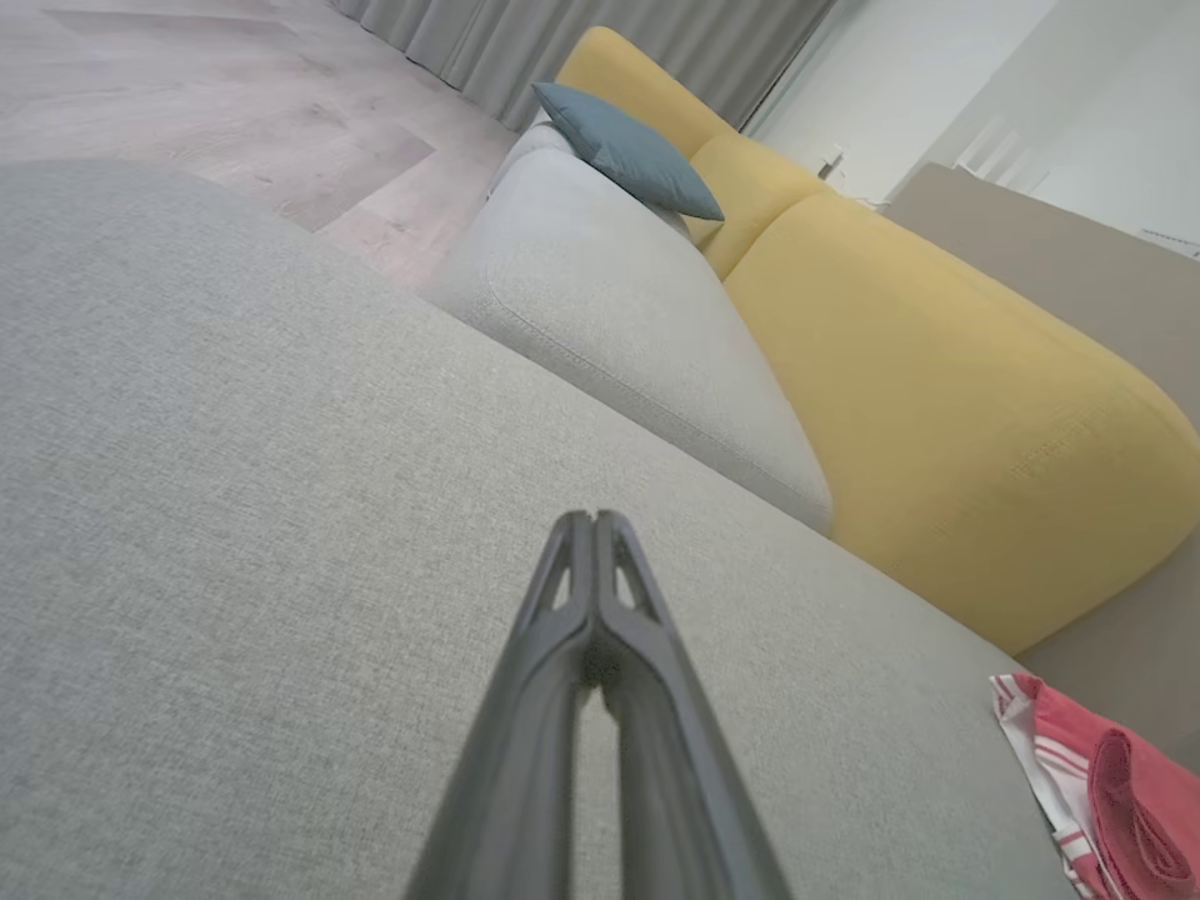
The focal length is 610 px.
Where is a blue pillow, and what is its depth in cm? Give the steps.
Pixel: (628, 150)
Endpoints: (534, 83), (723, 221)
Apparent size = sqrt((723 - 534)^2 + (221 - 83)^2) = 234 px
True size: about 65.9 cm
Distance = focal length * true size / apparent size = 610 * 65.9 / 234 = 171.8 cm
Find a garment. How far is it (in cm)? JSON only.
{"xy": [1128, 788], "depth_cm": 37.7}
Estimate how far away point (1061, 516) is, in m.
0.69
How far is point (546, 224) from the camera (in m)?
0.84
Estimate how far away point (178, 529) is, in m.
0.20
